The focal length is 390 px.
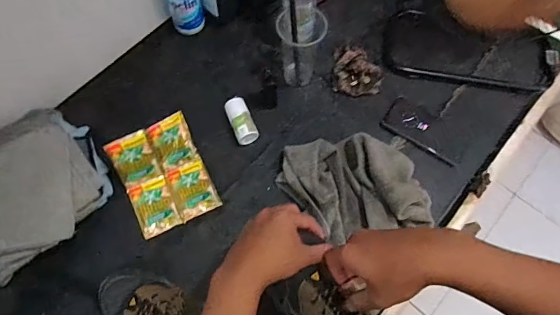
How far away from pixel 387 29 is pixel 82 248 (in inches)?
29.66

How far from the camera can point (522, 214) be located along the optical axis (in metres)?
1.465

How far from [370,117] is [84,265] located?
1.939 feet

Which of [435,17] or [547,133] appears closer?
[435,17]

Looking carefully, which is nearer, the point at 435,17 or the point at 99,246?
the point at 99,246

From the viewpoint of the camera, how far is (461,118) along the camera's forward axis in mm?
790

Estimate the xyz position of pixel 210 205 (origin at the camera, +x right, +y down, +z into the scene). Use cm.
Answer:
(-12.6, 8.8, 71.0)

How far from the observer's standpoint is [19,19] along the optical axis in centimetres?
67.5

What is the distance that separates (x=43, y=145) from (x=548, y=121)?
167.6 cm

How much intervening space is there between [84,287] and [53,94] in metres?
0.378

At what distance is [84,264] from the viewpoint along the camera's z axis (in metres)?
0.653

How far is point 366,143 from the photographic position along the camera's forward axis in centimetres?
70.9

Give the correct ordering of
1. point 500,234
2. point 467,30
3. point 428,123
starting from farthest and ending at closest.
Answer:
point 500,234
point 467,30
point 428,123

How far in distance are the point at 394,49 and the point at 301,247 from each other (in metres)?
0.557

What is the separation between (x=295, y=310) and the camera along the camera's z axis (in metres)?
0.515

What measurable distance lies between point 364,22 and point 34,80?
2.244ft

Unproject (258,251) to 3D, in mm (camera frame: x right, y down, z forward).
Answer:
(-26, 111, 461)

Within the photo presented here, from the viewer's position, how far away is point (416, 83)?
2.671 feet

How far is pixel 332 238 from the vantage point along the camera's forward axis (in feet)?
2.170

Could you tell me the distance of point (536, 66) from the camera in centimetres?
83.0

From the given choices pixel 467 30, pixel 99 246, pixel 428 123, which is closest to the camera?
pixel 99 246

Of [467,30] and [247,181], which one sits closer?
[247,181]

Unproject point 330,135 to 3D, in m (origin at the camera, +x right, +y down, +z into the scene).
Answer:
(0.098, -0.044, 0.779)
